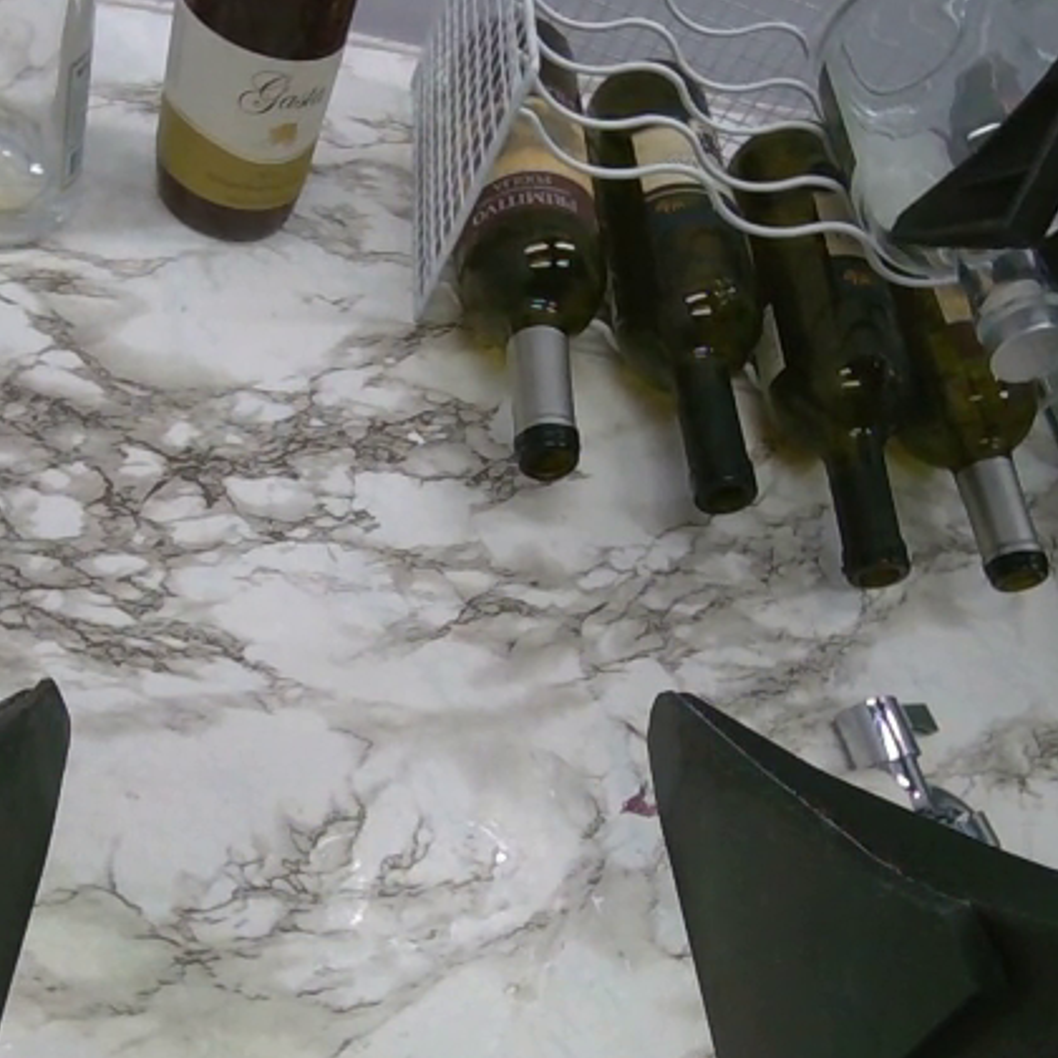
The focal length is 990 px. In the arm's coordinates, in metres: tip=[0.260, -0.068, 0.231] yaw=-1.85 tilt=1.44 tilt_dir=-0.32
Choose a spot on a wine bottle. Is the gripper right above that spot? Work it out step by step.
Wine bottle: at (255, 41)
Going straight down, the gripper lands at: (175, 978)
Offset right in the picture ≈ -0.025 m, after correcting for the viewing angle (in raw pixels, the point is right of the landing spot)
Offset up in the picture ≈ 0.344 m
Picture right, in the arm's axes = (cos(yaw), sin(yaw)) = (cos(-1.85), sin(-1.85)) = (-0.276, -0.961)
Picture up, in the arm's axes = (-sin(yaw), cos(yaw)) = (0.961, -0.276)
Move = offset right × picture right + offset up × picture up = -0.025 × (-0.276, -0.961) + 0.344 × (0.961, -0.276) = (0.337, -0.071) m
New position = tip + move = (0.260, -0.068) + (0.337, -0.071) = (0.597, -0.139) m
Length of the move = √(0.337² + (-0.071)²) = 0.344 m
Lined up (within 0.02 m)? 0.344 ≥ 0.02, so no
